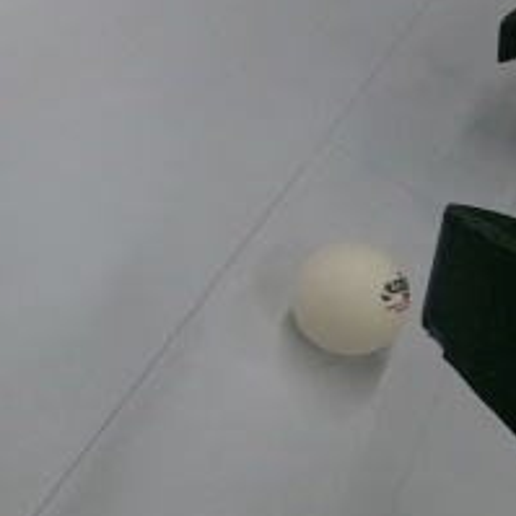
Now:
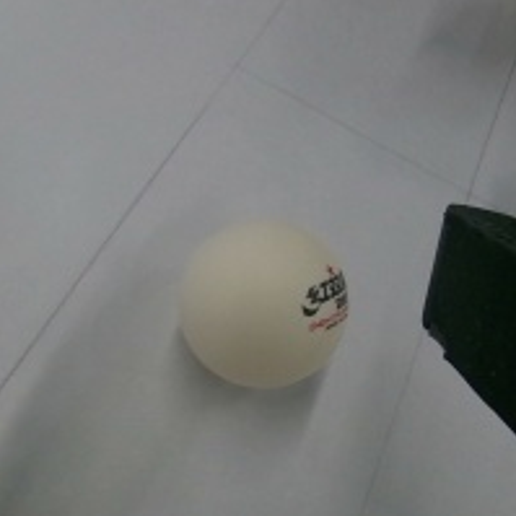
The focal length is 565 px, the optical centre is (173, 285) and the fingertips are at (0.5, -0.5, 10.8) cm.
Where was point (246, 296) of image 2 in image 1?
[342, 285]
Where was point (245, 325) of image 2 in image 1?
[340, 304]
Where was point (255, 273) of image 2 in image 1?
[349, 271]
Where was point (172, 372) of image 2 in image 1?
[281, 343]
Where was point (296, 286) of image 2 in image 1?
[376, 281]
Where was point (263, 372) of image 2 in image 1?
[348, 341]
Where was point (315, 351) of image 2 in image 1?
[388, 327]
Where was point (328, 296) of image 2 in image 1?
[397, 290]
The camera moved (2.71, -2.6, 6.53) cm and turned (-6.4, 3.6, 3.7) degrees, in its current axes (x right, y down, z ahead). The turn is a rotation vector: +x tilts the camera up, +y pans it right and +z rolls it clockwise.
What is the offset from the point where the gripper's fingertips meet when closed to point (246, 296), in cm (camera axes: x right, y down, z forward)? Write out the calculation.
In image 1: (342, 285)
Lens distortion: small
With the camera's turn undone = (342, 285) rotated by (6.4, -3.6, -3.7) degrees = (303, 212)
Shift in y = 212 - 296 = -84 px
Pixels from centre = 212 - 285 = -73 px
Depth = (focal length * move down - pixels from centre * move ahead) / shift = (565 * (-2.6) - (-73) * 6.53) / (-84) = (-1469 - (-476.69)) / (-84) = -992.31 / (-84) = 11.8 cm
Right of the camera = (x - centre x) * depth / focal length = (246 - 173) * 11.8 / 565 = 1.5 cm
Down from the camera = (y - centre y) * depth / focal length = (296 - 285) * 11.8 / 565 = 0.2 cm
From the fingertips = (right, down, depth) - fingertips = (1.5, 0.2, 11.8) - (0.5, -0.5, 10.8) = (1.0, 0.7, 1.0) cm
Between the fingers? maybe
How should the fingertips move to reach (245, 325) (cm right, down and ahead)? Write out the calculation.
In image 1: (340, 304)
Lens distortion: small
With the camera's turn undone = (340, 304) rotated by (6.4, -3.6, -3.7) degrees = (301, 231)
Shift in y = 231 - 325 = -94 px
Pixels from centre = 231 - 285 = -54 px
Depth = (focal length * move down - pixels from centre * move ahead) / shift = (565 * (-2.6) - (-54) * 6.53) / (-94) = (-1469 - (-352.62)) / (-94) = -1116.38 / (-94) = 11.9 cm
Right of the camera = (x - centre x) * depth / focal length = (245 - 173) * 11.9 / 565 = 1.5 cm
Down from the camera = (y - centre y) * depth / focal length = (325 - 285) * 11.9 / 565 = 0.8 cm
From the fingertips = (right, down, depth) - fingertips = (1.5, 0.8, 11.9) - (0.5, -0.5, 10.8) = (1.0, 1.3, 1.1) cm
Between the fingers? maybe
